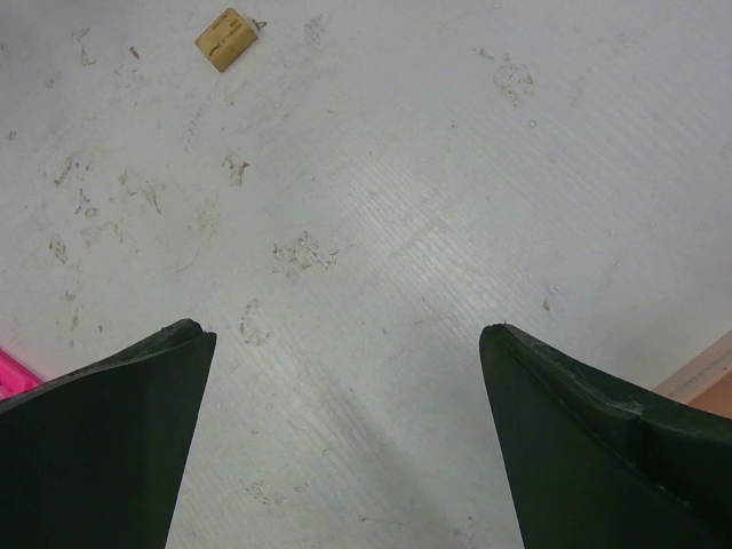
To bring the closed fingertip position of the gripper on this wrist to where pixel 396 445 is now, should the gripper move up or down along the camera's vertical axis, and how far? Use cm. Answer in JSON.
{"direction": "down", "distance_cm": 6.6}

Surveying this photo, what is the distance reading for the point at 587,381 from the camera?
0.097 m

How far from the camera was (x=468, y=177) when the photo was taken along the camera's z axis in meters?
0.257

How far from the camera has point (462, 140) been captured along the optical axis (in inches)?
10.27

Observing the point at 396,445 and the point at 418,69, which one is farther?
the point at 418,69

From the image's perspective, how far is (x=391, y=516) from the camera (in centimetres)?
23.8

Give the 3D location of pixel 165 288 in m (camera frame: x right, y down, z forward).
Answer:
(-0.119, 0.009, 0.291)

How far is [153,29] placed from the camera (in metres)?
0.328

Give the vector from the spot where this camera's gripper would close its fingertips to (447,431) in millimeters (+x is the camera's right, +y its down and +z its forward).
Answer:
(46, 57, 89)

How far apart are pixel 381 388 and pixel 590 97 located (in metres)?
0.179

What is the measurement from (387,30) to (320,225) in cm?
11.9

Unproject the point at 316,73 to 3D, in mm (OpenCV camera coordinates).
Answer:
(-29, -118, 290)

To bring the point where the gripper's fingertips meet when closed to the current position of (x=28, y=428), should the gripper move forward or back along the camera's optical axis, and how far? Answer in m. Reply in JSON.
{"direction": "back", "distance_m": 0.080}

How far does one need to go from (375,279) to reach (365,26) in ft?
0.490

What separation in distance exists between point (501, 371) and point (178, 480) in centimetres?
8.8

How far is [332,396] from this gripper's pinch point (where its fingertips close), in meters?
0.115

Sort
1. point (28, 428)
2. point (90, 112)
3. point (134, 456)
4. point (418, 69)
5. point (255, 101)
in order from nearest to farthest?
1. point (28, 428)
2. point (134, 456)
3. point (418, 69)
4. point (255, 101)
5. point (90, 112)

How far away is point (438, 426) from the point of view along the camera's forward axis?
0.240 metres

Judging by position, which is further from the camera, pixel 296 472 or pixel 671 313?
pixel 296 472

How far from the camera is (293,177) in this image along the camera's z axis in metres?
0.282

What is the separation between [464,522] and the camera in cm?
23.0

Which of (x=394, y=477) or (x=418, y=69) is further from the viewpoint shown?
(x=418, y=69)

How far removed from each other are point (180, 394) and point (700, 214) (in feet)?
0.759

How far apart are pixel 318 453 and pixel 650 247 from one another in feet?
0.615

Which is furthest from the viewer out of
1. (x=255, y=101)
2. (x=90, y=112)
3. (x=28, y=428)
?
(x=90, y=112)

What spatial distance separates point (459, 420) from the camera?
23.8 centimetres

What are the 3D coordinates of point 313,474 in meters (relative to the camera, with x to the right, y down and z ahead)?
(-0.026, 0.101, 0.251)
